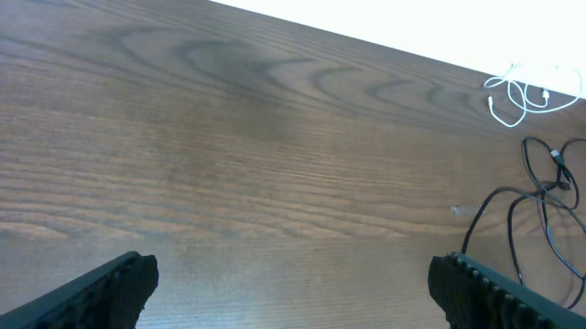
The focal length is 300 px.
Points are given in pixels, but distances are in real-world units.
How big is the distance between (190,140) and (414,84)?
1.370 ft

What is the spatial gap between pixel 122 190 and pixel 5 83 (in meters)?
0.173

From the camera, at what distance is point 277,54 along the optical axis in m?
0.467

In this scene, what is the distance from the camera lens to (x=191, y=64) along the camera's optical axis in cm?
41.3

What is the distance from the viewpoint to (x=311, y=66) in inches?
19.10

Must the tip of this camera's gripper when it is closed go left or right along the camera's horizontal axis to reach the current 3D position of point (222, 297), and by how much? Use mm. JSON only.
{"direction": "left", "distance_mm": 85}

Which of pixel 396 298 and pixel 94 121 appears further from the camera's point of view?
pixel 396 298

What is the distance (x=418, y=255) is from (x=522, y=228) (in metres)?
0.263

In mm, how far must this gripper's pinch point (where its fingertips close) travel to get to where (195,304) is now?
299

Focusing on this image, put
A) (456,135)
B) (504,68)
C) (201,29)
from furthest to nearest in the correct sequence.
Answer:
(504,68) > (456,135) > (201,29)

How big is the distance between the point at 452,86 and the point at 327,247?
428 mm

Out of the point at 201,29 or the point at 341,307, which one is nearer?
the point at 341,307

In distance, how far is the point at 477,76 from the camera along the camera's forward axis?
2.087ft

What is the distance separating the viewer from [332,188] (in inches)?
17.38

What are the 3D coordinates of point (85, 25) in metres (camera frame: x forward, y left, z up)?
(0.375, 0.268, 0.179)

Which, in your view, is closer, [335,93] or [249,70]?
[249,70]

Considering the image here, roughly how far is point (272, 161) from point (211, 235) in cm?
12.7

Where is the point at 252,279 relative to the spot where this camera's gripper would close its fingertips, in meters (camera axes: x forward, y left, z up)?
(0.274, 0.053, -0.109)

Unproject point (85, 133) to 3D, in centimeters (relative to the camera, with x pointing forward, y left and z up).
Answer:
(34.4, 24.5, 3.6)

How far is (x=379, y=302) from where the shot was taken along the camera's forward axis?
0.421 metres

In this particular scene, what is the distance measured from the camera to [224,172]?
39.0 centimetres

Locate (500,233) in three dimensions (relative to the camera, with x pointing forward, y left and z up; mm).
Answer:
(541, -377, -126)

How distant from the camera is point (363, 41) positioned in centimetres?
54.1

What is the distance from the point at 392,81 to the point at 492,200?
0.958 ft

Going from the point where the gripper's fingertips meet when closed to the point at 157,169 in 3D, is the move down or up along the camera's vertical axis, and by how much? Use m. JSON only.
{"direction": "up", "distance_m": 0.028}

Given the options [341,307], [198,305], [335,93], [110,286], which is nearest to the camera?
[110,286]

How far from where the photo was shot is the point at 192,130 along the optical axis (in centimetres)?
39.0
